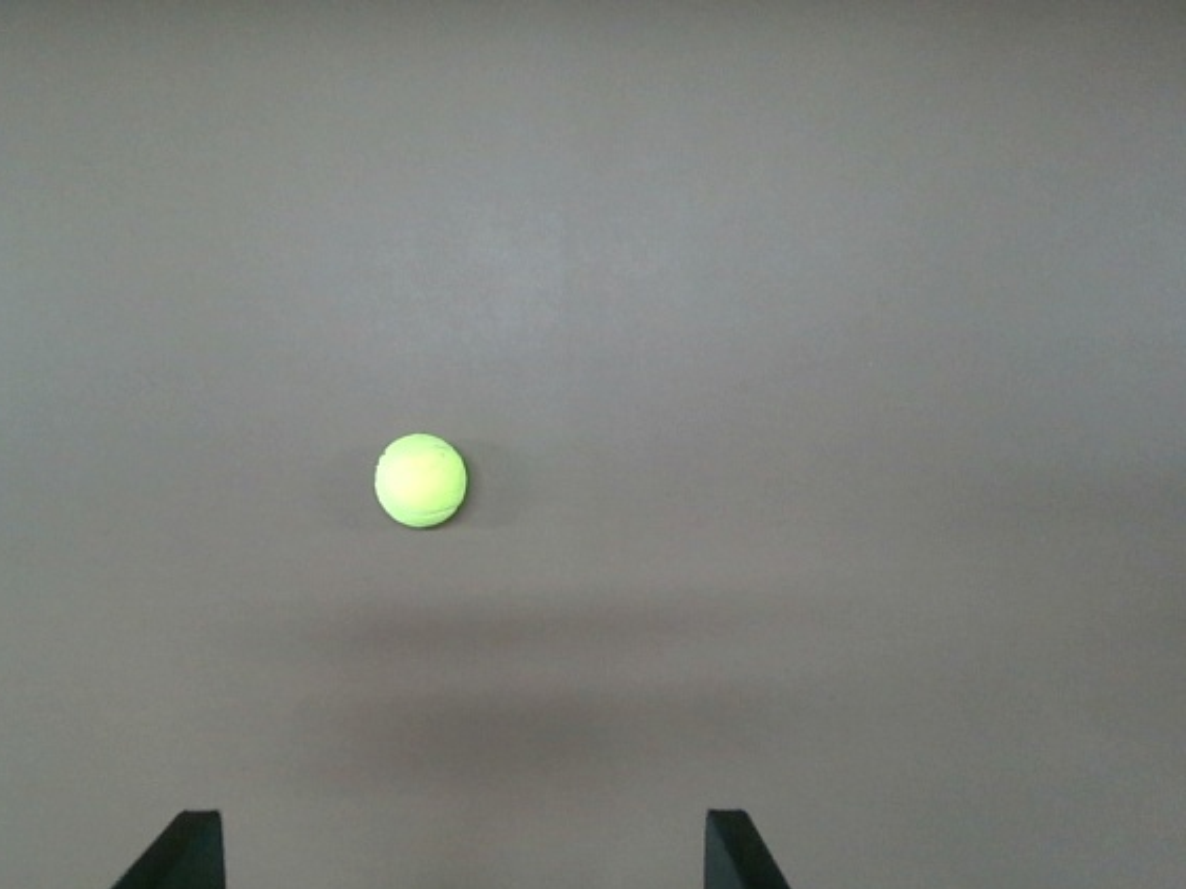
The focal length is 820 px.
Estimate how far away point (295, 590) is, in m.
0.638
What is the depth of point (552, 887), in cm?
66.2
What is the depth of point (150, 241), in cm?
60.7
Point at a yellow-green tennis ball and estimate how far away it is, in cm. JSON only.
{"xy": [420, 472], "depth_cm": 57.4}
